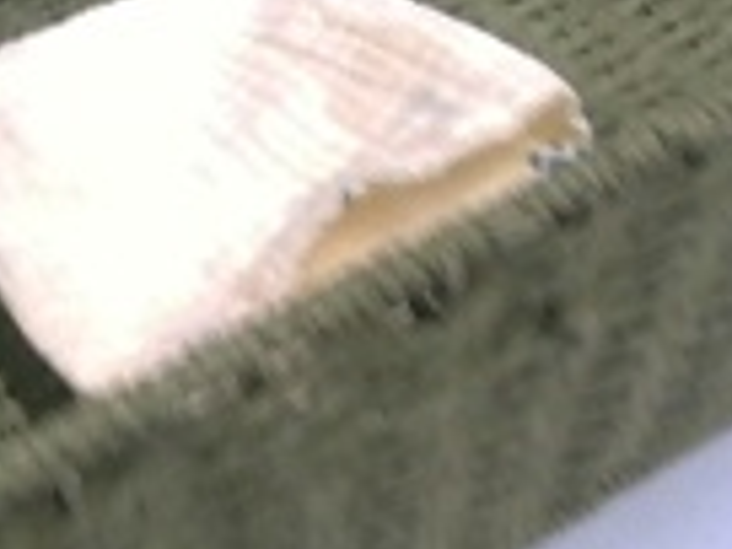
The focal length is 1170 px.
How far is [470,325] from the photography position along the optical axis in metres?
0.168

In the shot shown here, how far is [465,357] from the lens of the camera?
0.174 meters

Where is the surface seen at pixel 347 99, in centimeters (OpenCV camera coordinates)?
(-0.5, -4.4, 30.2)

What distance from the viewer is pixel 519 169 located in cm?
27.8

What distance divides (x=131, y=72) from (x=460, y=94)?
9.3 cm

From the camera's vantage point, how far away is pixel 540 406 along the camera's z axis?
20.3 cm

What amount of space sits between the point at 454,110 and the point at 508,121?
0.052 feet

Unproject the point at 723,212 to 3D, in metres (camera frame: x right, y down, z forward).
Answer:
(0.056, -0.010, 0.192)

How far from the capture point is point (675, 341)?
219 millimetres

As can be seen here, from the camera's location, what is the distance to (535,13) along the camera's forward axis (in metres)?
0.374

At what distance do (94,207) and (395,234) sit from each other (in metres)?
0.076

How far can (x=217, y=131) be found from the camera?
305 millimetres

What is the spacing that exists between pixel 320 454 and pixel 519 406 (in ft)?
0.144

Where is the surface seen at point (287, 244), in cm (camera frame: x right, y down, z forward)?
(-1.8, -0.7, 27.0)

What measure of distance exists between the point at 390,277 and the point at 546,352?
0.049m

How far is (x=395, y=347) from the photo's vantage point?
15.9 centimetres

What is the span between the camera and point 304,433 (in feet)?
0.529
